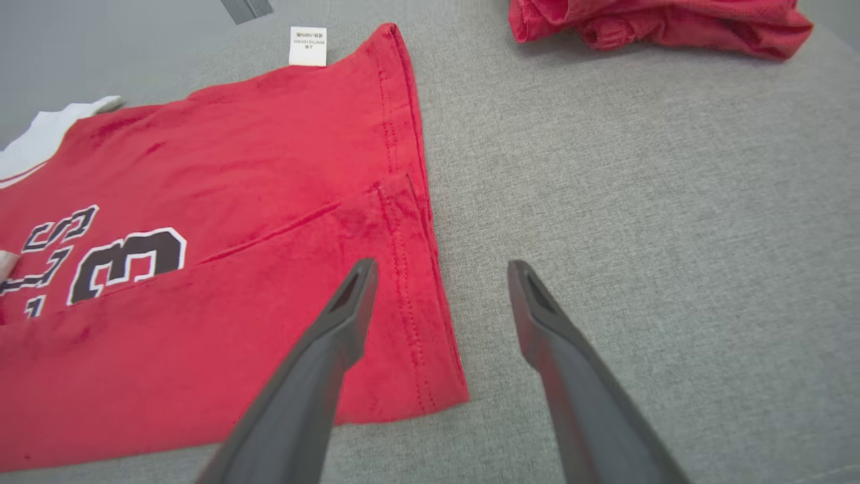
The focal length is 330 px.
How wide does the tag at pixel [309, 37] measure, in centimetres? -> roughly 2.5 centimetres
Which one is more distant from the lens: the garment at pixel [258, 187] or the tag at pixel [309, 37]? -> The farther one is the tag.
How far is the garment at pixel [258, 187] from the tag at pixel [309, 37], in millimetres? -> Around 126 millimetres.
